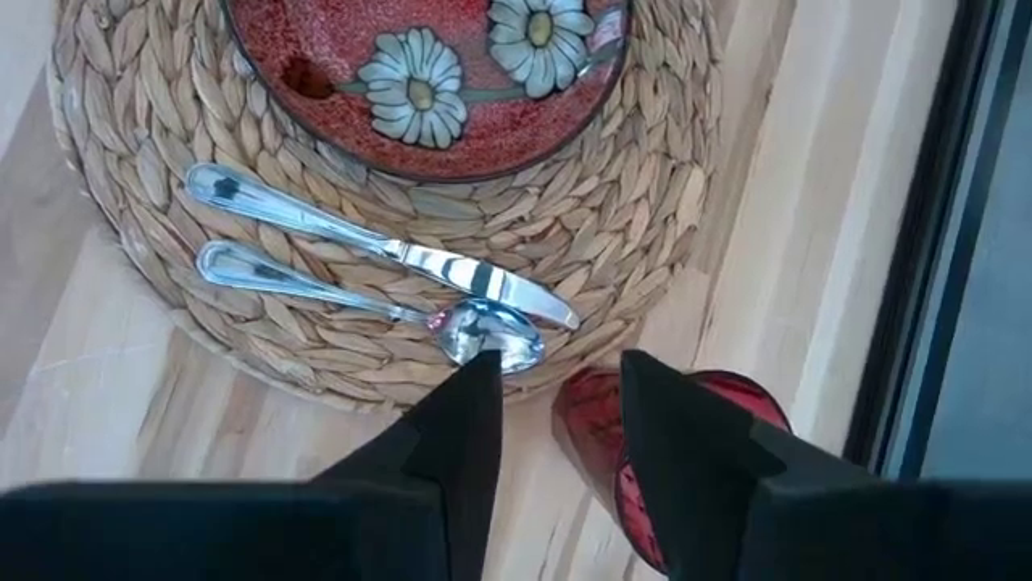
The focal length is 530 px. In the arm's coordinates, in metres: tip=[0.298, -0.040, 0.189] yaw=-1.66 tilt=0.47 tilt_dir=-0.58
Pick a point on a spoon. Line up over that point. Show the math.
Spoon: at (478, 325)
Going straight down, the gripper lands at: (460, 342)
Offset right in the picture ≈ 0.008 m
Offset up in the picture ≈ 0.010 m
Picture right, in the arm's axes = (cos(yaw), sin(yaw)) = (cos(-1.66), sin(-1.66)) = (-0.089, -0.996)
Picture up, in the arm's axes = (-sin(yaw), cos(yaw)) = (0.996, -0.089)
Move = offset right × picture right + offset up × picture up = 0.008 × (-0.089, -0.996) + 0.010 × (0.996, -0.089) = (0.009, -0.009) m
New position = tip + move = (0.298, -0.040) + (0.009, -0.009) = (0.307, -0.049) m
Length of the move = √(0.009² + (-0.009)²) = 0.013 m
Lined up before the move (within 0.02 m)? 0.013 < 0.02, so yes
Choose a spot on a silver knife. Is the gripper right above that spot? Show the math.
Silver knife: at (220, 186)
Going straight down, the gripper lands at: (460, 342)
Offset right in the picture ≈ -0.119 m
Offset up in the picture ≈ 0.078 m
Picture right, in the arm's axes = (cos(yaw), sin(yaw)) = (cos(-1.66), sin(-1.66)) = (-0.089, -0.996)
Picture up, in the arm's axes = (-sin(yaw), cos(yaw)) = (0.996, -0.089)
Move = offset right × picture right + offset up × picture up = -0.119 × (-0.089, -0.996) + 0.078 × (0.996, -0.089) = (0.088, 0.112) m
New position = tip + move = (0.298, -0.040) + (0.088, 0.112) = (0.386, 0.072) m
Length of the move = √(0.088² + 0.112²) = 0.142 m
Lined up (within 0.02 m)? 0.142 ≥ 0.02, so no
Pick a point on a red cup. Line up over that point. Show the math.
Red cup: at (586, 409)
Going straight down, the gripper lands at: (460, 342)
Offset right in the picture ≈ 0.060 m
Offset up in the picture ≈ -0.032 m
Picture right, in the arm's axes = (cos(yaw), sin(yaw)) = (cos(-1.66), sin(-1.66)) = (-0.089, -0.996)
Picture up, in the arm's axes = (-sin(yaw), cos(yaw)) = (0.996, -0.089)
Move = offset right × picture right + offset up × picture up = 0.060 × (-0.089, -0.996) + (-0.032) × (0.996, -0.089) = (-0.037, -0.057) m
New position = tip + move = (0.298, -0.040) + (-0.037, -0.057) = (0.261, -0.097) m
Length of the move = √((-0.037)² + (-0.057)²) = 0.068 m
Lined up before the move (within 0.02 m)? 0.068 ≥ 0.02, so no
